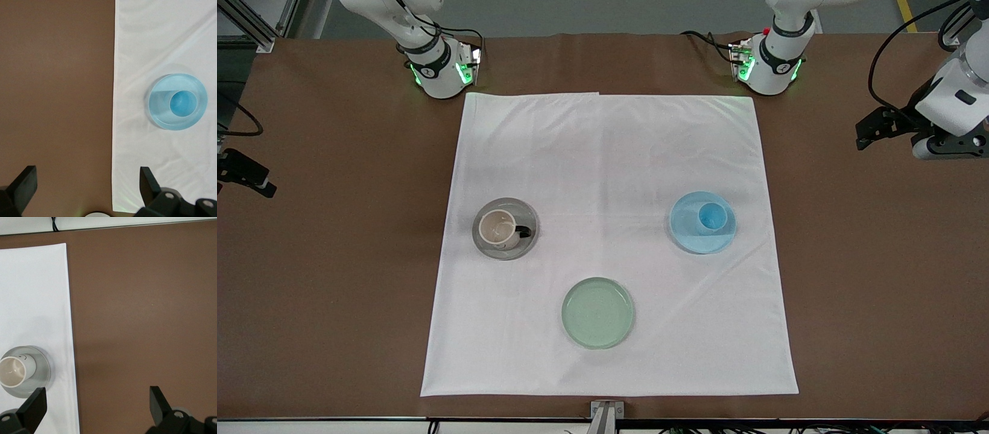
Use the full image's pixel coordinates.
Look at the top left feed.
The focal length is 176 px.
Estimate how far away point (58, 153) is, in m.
0.626
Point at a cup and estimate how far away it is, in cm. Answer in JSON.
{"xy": [182, 103], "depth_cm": 53.4}
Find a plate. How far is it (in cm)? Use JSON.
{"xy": [161, 113], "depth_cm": 57.1}
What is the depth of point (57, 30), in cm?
54.0
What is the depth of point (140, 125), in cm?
58.8
